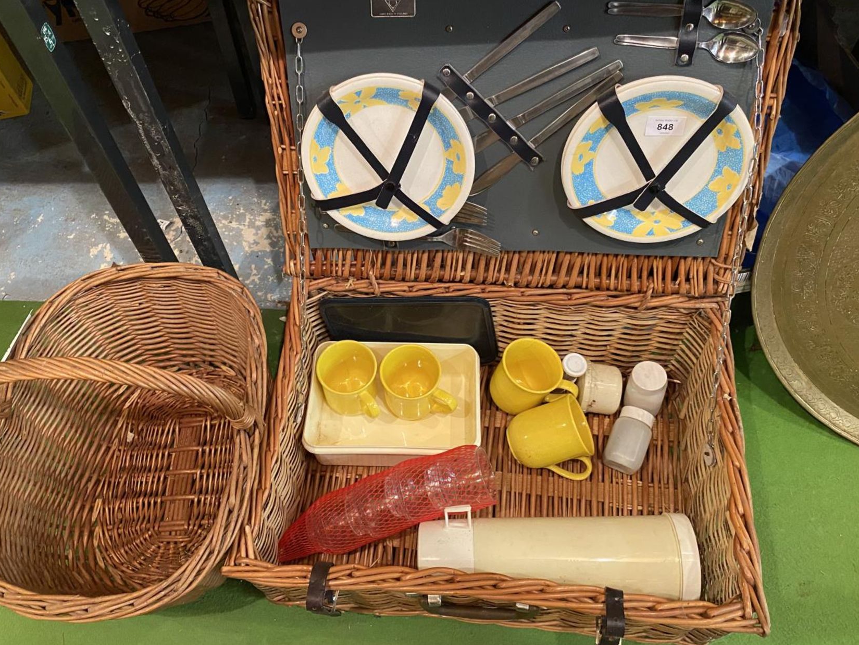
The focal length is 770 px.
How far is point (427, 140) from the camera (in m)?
0.768
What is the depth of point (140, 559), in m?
0.863
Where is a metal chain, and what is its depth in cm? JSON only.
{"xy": [737, 253], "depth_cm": 80.8}
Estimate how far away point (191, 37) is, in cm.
154.2
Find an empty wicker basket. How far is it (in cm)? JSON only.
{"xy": [117, 444], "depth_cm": 93.6}
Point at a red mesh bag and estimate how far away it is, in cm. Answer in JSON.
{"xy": [392, 502], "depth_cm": 78.7}
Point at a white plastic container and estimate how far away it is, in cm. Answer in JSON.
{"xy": [572, 551], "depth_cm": 75.2}
